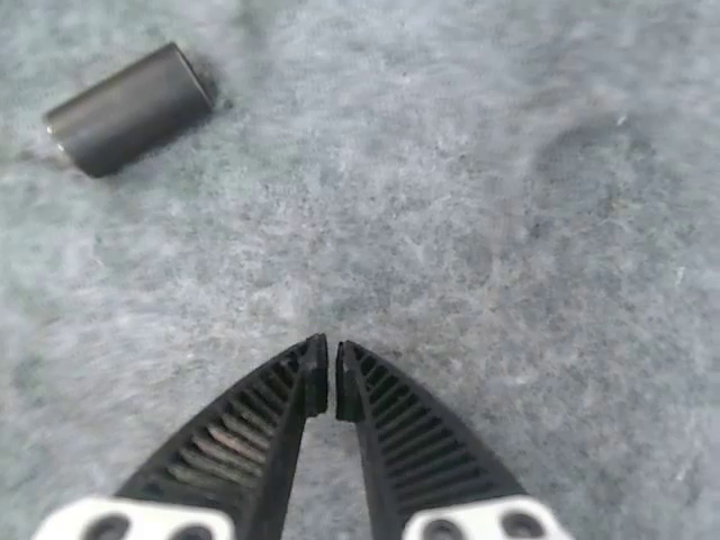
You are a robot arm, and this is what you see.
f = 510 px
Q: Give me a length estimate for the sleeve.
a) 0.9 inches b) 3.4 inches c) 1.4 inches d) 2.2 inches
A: c
